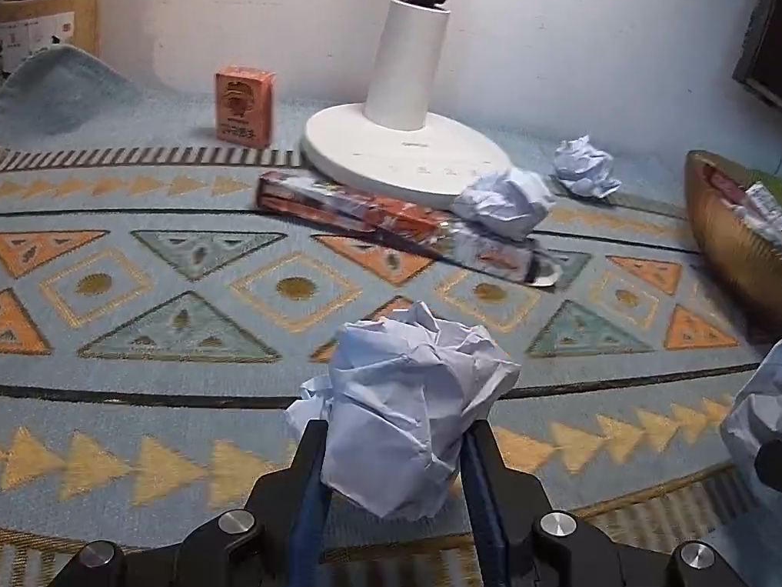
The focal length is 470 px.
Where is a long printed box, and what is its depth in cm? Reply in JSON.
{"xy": [392, 221], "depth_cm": 25.6}
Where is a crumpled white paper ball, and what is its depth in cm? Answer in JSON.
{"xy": [407, 406], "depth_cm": 10.6}
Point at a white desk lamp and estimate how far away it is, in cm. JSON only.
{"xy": [407, 152], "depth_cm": 32.1}
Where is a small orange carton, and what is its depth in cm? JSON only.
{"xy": [244, 106], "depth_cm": 29.6}
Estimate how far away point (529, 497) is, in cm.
8.5
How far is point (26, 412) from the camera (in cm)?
13.8
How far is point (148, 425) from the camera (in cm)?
15.1
